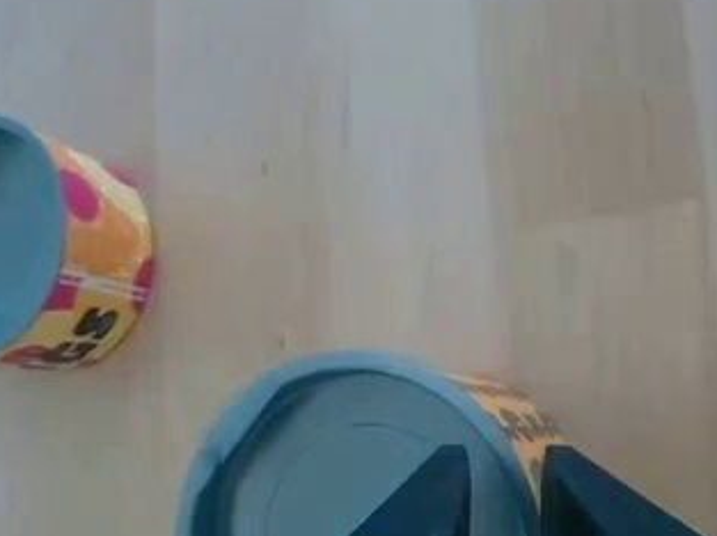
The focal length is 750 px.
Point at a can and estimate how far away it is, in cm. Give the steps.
Location: (10, 230)
Edges: (12, 120), (12, 365)
Size in pixels = 365 - 120 = 245 px
Actual size ≈ 6.0 cm
Depth = focal length · actual size / size in pixels = 750 · 6.0 / 245 = 18.4 cm
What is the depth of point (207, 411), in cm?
19.5
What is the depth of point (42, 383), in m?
0.213
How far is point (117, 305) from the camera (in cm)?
19.5
